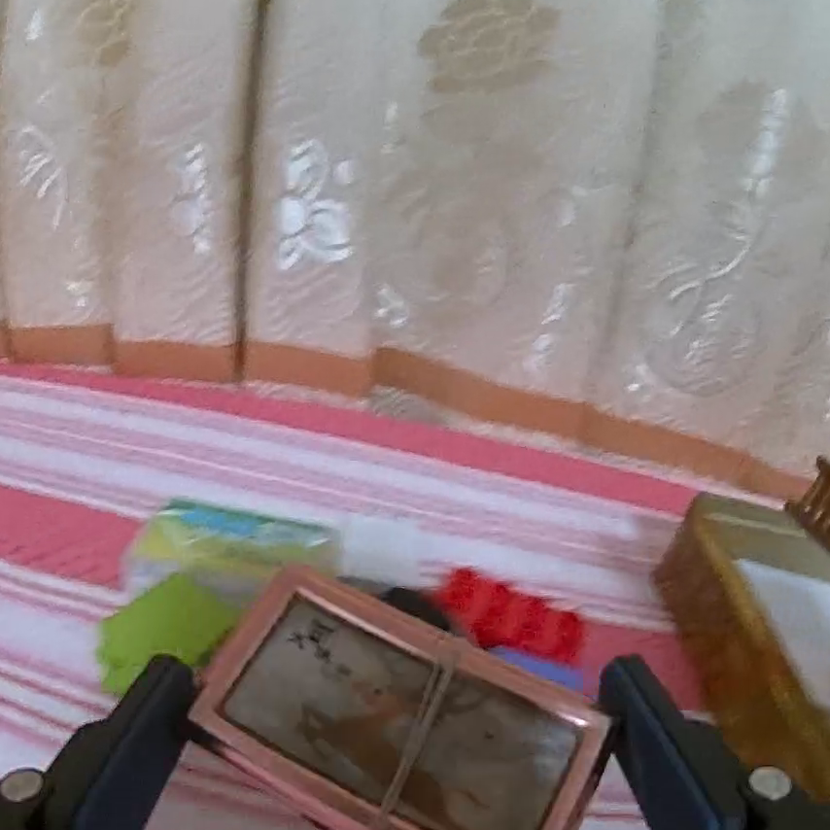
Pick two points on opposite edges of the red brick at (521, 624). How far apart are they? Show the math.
Physical size ≈ 6.5 cm
Edges: (432, 591), (581, 647)
Size in the image = √((581 - 432)² + (647 - 591)²) = 159 px
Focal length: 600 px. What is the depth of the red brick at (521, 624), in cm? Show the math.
Distance from the camera = focal length · physical size / size in the image = 600 · 6.5 / 159 = 24.5 cm
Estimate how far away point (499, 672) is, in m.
0.10
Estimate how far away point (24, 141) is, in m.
0.28
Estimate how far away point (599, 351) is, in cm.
38.6
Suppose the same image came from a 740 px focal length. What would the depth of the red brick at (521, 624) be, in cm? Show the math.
Distance from the camera = focal length · physical size / size in the image = 740 · 6.5 / 159 = 30.3 cm
